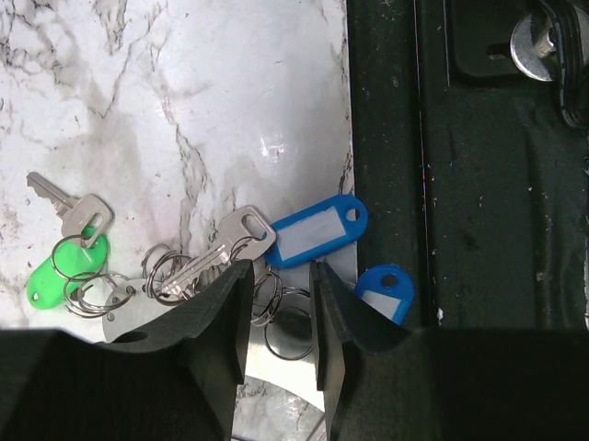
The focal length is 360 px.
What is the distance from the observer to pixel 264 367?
162 millimetres

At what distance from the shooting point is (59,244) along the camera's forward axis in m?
0.172

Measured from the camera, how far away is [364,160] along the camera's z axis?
160mm

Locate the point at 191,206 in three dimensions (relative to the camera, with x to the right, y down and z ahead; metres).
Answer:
(-0.050, -0.009, 0.169)

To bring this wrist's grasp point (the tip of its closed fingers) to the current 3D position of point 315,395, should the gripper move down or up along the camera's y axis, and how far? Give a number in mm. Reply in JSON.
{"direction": "down", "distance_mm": 56}

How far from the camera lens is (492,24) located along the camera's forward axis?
145mm

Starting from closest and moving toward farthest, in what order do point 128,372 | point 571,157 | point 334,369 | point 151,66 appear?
point 128,372
point 334,369
point 571,157
point 151,66

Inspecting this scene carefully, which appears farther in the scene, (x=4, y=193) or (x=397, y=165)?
(x=4, y=193)

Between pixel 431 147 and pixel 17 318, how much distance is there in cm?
22.0

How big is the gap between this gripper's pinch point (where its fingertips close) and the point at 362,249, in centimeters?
3.7

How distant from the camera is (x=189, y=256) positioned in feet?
0.554

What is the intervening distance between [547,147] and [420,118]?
5.2 cm

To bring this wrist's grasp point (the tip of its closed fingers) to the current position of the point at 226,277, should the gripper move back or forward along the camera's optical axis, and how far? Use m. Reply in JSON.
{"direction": "back", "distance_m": 0.026}

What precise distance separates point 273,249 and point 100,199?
9.2 centimetres

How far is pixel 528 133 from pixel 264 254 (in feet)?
0.397

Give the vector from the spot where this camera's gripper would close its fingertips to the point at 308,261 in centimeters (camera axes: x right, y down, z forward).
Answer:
(1.2, -0.3, 0.9)

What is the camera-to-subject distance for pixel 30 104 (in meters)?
0.184

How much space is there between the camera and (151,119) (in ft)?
0.567

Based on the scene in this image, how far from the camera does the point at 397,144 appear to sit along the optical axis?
15.9cm

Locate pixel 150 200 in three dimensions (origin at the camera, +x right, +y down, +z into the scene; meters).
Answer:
(-0.071, -0.012, 0.173)

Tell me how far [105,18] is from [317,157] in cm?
12.8

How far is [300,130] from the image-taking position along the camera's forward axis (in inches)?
6.35

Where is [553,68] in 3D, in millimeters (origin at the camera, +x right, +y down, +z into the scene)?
(100, -61, 139)

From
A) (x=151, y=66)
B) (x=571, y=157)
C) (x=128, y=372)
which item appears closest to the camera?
(x=128, y=372)

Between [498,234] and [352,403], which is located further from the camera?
[498,234]

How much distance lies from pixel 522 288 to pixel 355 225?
2.89 inches
